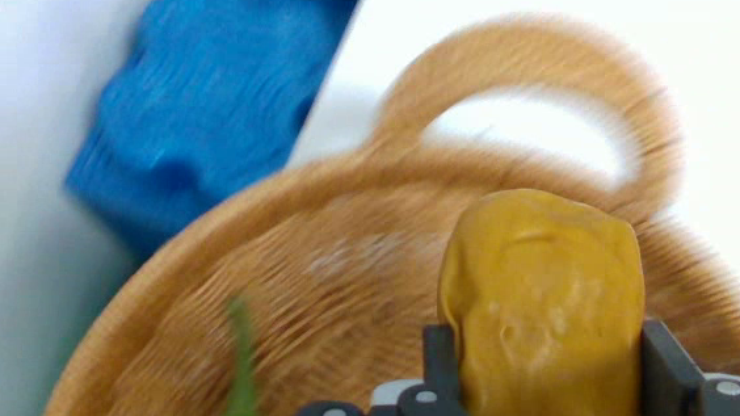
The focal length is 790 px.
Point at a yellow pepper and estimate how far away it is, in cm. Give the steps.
Location: (542, 274)
Opposite edges: (455, 334), (637, 342)
Size in the image = √((637 − 455)² + (342 − 334)²) = 182 px
Physical size ≈ 4.1 cm
Depth = focal length × physical size ÷ size in the image = 790 × 4.1 ÷ 182 = 17.8 cm
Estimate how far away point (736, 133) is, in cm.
39.4
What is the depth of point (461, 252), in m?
0.19
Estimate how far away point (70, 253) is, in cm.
50.1
